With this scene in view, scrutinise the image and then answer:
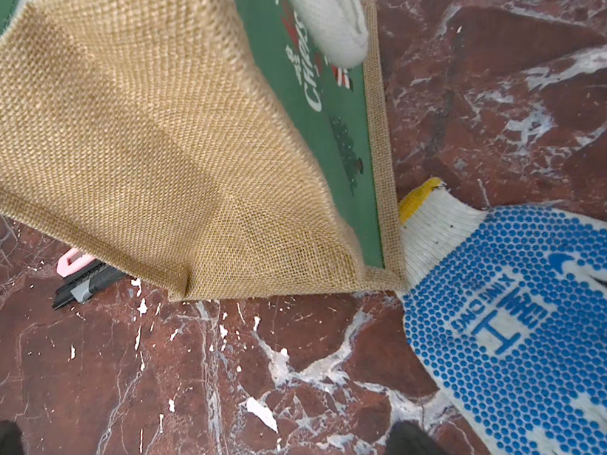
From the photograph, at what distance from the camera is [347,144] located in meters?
0.32

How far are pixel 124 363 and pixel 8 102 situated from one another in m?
0.25

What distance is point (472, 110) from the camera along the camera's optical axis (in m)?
0.34

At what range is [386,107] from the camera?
13.94 inches

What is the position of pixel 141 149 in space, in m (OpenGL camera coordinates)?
(-0.084, 0.038, -0.198)

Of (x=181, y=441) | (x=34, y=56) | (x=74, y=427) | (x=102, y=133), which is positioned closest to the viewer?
(x=34, y=56)

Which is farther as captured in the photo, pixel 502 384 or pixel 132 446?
pixel 132 446

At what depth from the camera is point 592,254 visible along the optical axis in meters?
0.28

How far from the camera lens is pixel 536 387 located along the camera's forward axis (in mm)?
270

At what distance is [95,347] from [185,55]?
0.30 meters

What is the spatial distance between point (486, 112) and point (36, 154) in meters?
0.30

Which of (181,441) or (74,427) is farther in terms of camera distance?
(74,427)

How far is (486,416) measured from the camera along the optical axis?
27.0cm

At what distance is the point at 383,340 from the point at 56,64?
0.819 ft

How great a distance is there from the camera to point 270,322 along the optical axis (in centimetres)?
31.8

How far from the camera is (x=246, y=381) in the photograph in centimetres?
30.7

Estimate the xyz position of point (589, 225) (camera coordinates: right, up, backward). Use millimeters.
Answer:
(160, 3, -290)

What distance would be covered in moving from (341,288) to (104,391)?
0.22 metres

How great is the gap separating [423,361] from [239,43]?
0.23 meters

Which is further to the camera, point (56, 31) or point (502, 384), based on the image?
point (502, 384)

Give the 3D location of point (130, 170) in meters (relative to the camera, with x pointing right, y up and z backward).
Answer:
(-0.092, 0.029, -0.204)

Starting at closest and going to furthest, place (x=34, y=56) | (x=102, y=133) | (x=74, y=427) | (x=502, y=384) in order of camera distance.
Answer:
1. (x=34, y=56)
2. (x=102, y=133)
3. (x=502, y=384)
4. (x=74, y=427)

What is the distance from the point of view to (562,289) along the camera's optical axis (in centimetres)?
28.2
